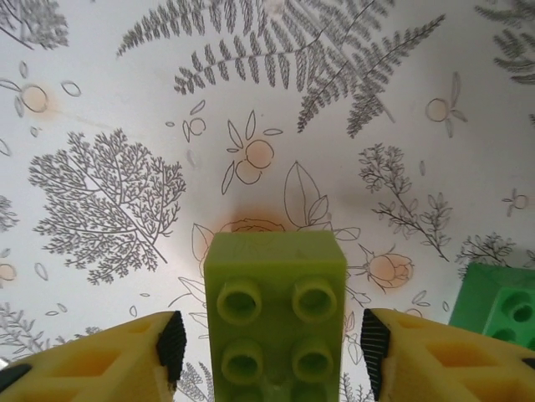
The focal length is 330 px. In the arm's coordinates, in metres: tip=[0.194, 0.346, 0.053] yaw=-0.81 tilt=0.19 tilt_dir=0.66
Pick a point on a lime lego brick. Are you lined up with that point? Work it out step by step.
Lime lego brick: pixel (276, 310)
Where the gripper would land: (274, 325)
Offset right in the picture ≈ 0.000 m
Offset up in the picture ≈ 0.013 m
Picture right, in the arm's axes = (cos(yaw), sin(yaw)) = (cos(-0.81), sin(-0.81)) = (0.689, -0.724)
Picture up, in the arm's axes = (-sin(yaw), cos(yaw)) = (0.724, 0.689)
Move = offset right × picture right + offset up × picture up = 0.000 × (0.689, -0.724) + 0.013 × (0.724, 0.689) = (0.009, 0.009) m
Goal = tip + move = (0.194, 0.346) + (0.009, 0.009) = (0.203, 0.355) m
Distance to move = √(0.009² + 0.009²) = 0.013 m
Lined up (within 0.02 m)? 0.013 < 0.02, so yes
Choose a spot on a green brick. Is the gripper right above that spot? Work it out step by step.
Green brick: pixel (497, 306)
Where the gripper would land: (274, 325)
Offset right in the picture ≈ 0.084 m
Offset up in the picture ≈ -0.011 m, after correcting for the viewing angle (in raw pixels, the point is above the landing spot)
Picture right, in the arm's axes = (cos(yaw), sin(yaw)) = (cos(-0.81), sin(-0.81)) = (0.689, -0.724)
Picture up, in the arm's axes = (-sin(yaw), cos(yaw)) = (0.724, 0.689)
Move = offset right × picture right + offset up × picture up = 0.084 × (0.689, -0.724) + (-0.011) × (0.724, 0.689) = (0.050, -0.068) m
Goal = tip + move = (0.194, 0.346) + (0.050, -0.068) = (0.244, 0.278) m
Distance to move = √(0.050² + (-0.068)²) = 0.084 m
Lined up (within 0.02 m)? 0.084 ≥ 0.02, so no
